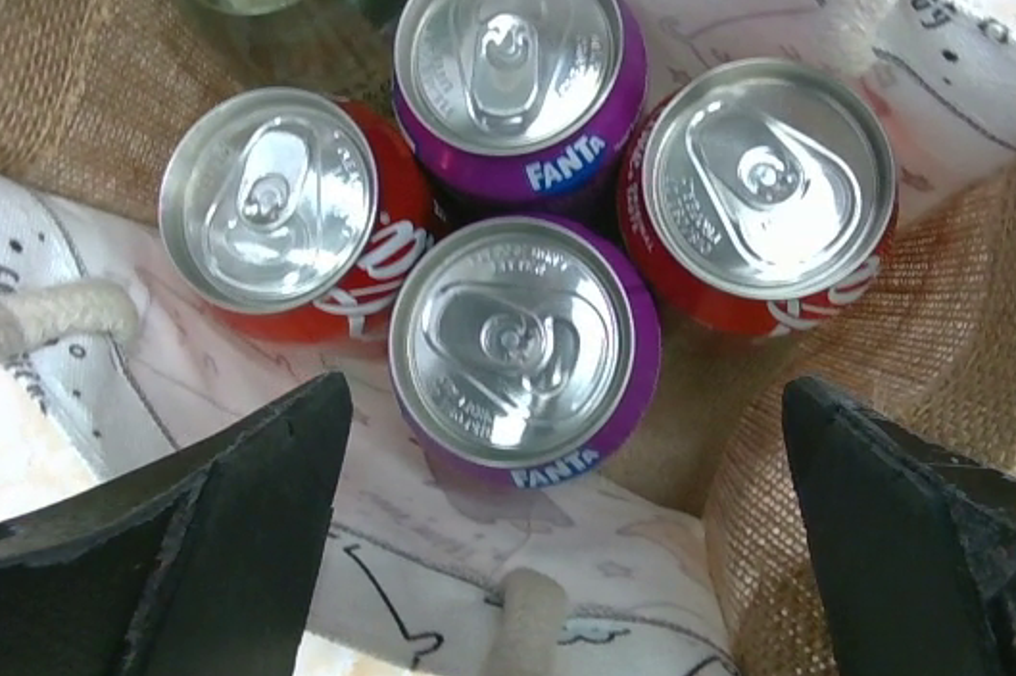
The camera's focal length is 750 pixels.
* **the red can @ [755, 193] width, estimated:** 0.06 meters
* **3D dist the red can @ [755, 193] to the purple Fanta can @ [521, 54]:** 0.06 meters
